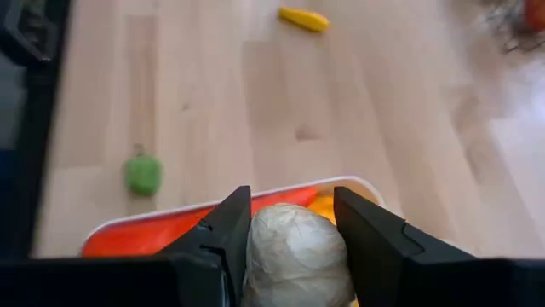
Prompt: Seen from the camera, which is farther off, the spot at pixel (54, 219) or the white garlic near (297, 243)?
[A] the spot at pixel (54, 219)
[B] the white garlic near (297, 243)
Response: [A] the spot at pixel (54, 219)

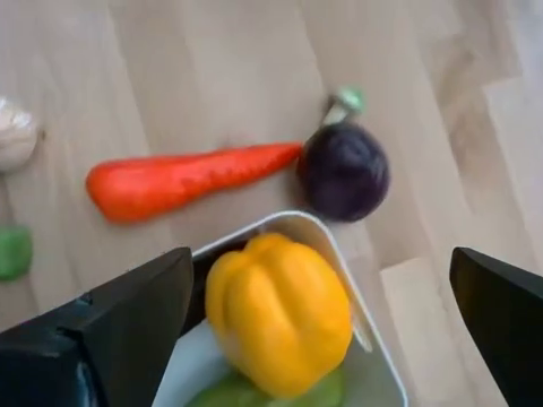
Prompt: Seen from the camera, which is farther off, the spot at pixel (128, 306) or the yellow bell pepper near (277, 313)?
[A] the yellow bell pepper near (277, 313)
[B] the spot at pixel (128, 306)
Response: [A] the yellow bell pepper near (277, 313)

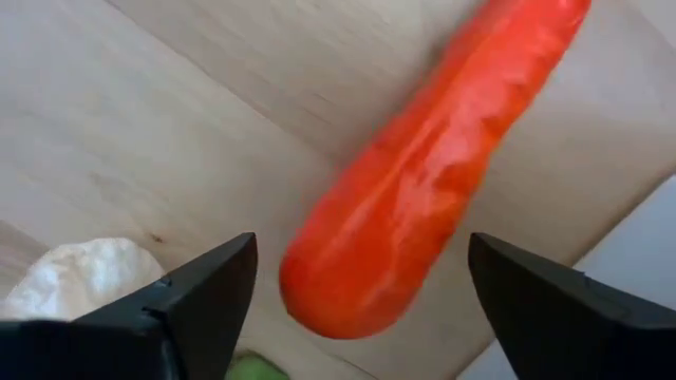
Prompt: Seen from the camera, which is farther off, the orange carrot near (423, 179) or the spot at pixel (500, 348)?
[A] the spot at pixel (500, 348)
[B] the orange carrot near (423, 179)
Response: [A] the spot at pixel (500, 348)

